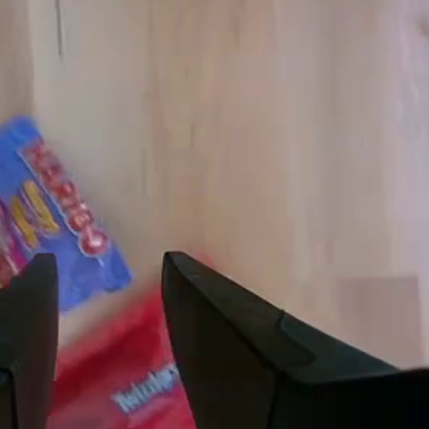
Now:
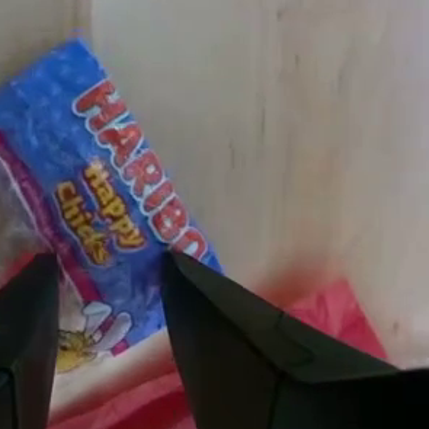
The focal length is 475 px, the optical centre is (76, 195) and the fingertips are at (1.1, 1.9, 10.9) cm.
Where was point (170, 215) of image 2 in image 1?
[81, 218]
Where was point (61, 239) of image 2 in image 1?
[13, 229]
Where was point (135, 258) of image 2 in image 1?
[56, 242]
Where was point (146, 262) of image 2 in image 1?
[64, 245]
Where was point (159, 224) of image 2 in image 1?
[72, 223]
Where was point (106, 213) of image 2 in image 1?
[38, 214]
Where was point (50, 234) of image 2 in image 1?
[6, 227]
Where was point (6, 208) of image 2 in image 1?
out of view
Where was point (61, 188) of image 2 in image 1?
[13, 201]
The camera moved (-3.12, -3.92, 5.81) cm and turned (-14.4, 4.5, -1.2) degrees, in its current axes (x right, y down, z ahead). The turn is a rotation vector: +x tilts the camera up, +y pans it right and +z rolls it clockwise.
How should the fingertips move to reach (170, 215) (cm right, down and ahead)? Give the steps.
In image 1: (81, 218)
Lens distortion: small
With the camera's turn undone = (81, 218) rotated by (14.4, -4.5, 1.2) degrees = (44, 97)
Shift in x = 44 - 170 = -126 px
Pixels from centre = 44 - 76 = -32 px
Depth = (focal length · move right - pixels from centre · move ahead) / shift = (475 · (-3.12) - (-32) · 5.81) / (-126) = (-1482 - (-185.92)) / (-126) = -1296.08 / (-126) = 10.3 cm
Right of the camera = (x - centre x) · depth / focal length = (170 - 76) · 10.3 / 475 = 2.0 cm
Down from the camera = (y - centre y) · depth / focal length = (215 - 195) · 10.3 / 475 = 0.4 cm
From the fingertips = (right, down, depth) - fingertips = (2.0, 0.4, 10.3) - (1.1, 1.9, 10.9) = (0.9, -1.5, -0.6) cm
Between the fingers? maybe
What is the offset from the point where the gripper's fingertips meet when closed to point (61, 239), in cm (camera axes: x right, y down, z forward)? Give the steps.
In image 1: (13, 229)
Lens distortion: small
With the camera's turn undone = (13, 229) rotated by (14.4, -4.5, 1.2) degrees = (-26, 106)
Shift in y = 106 - 239 = -133 px
Pixels from centre = 106 - 195 = -89 px
Depth = (focal length · move down - pixels from centre · move ahead) / shift = (475 · (-3.92) - (-89) · 5.81) / (-133) = (-1862 - (-517.09)) / (-133) = -1344.91 / (-133) = 10.1 cm
Right of the camera = (x - centre x) · depth / focal length = (61 - 76) · 10.1 / 475 = -0.3 cm
Down from the camera = (y - centre y) · depth / focal length = (239 - 195) · 10.1 / 475 = 0.9 cm
From the fingertips = (right, down, depth) - fingertips = (-0.3, 0.9, 10.1) - (1.1, 1.9, 10.9) = (-1.4, -1.0, -0.8) cm
Between the fingers? maybe
